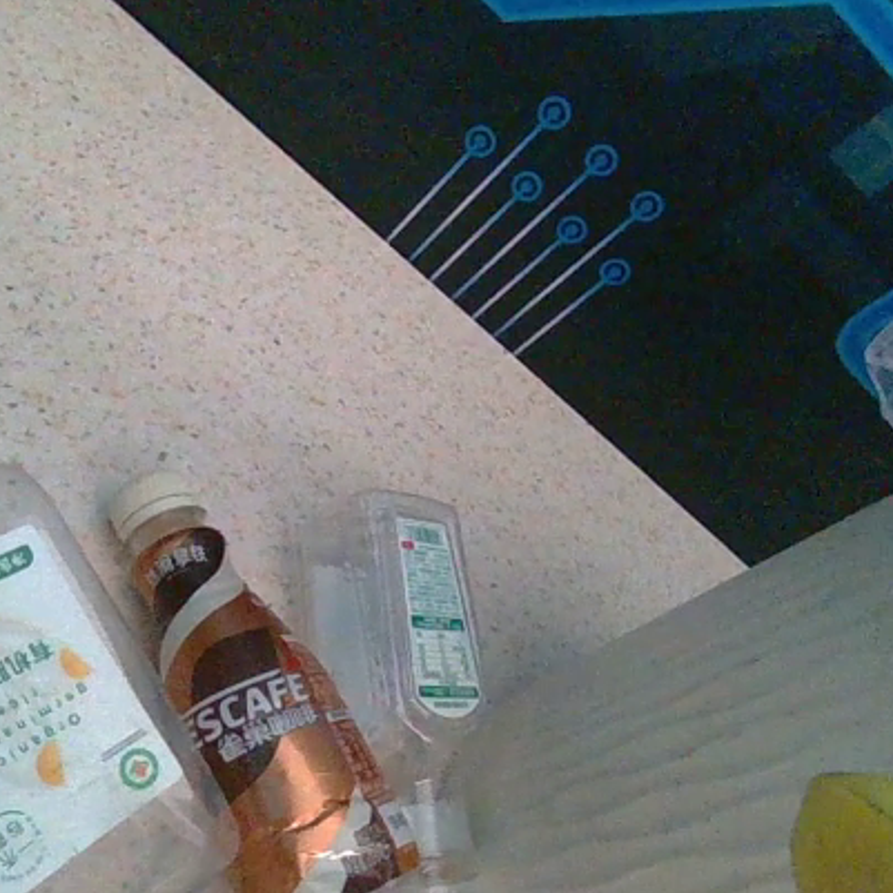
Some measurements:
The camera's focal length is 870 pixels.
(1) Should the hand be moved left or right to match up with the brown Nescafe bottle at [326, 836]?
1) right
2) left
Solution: 2
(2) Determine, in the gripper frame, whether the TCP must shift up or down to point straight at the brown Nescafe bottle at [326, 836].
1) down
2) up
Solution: 1
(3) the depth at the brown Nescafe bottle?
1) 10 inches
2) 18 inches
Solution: 1
